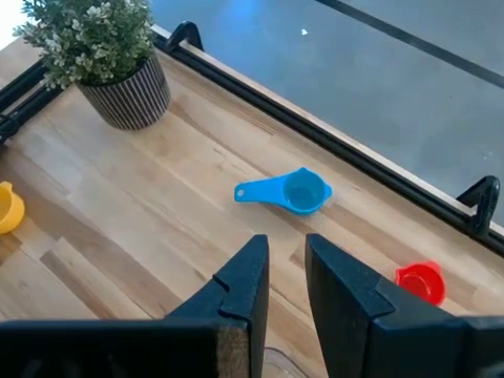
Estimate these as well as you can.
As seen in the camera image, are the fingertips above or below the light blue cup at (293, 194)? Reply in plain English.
In the camera image, the fingertips are below the light blue cup at (293, 194).

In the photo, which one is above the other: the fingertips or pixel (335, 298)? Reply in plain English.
The fingertips appear above pixel (335, 298) in the photo.

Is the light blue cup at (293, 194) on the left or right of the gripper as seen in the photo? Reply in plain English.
With respect to the fingers, the light blue cup at (293, 194) is located on the right.

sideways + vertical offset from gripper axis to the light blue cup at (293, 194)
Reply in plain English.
To line the gripper up with the light blue cup at (293, 194) in its own frame, it should move 42 millimeters to the right and 129 millimeters down.

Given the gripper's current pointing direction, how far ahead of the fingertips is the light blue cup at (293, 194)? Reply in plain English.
The approach-axis offset between the TCP and the light blue cup at (293, 194) is 377 millimeters.

